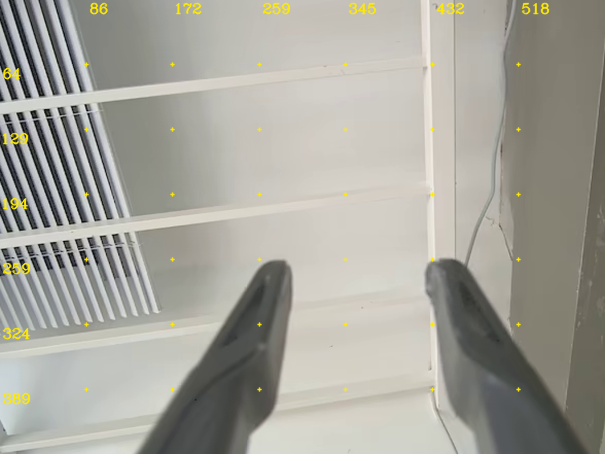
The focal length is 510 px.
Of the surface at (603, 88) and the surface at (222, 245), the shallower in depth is the surface at (603, 88).
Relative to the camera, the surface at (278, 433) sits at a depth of 972 mm.
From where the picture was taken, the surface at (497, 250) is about 1078 mm away.
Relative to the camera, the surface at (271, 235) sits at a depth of 1079 mm.
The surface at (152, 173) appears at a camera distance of 1034 mm.
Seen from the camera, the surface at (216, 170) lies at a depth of 1038 mm.
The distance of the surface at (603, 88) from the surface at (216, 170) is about 704 mm.
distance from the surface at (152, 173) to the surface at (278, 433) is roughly 566 mm
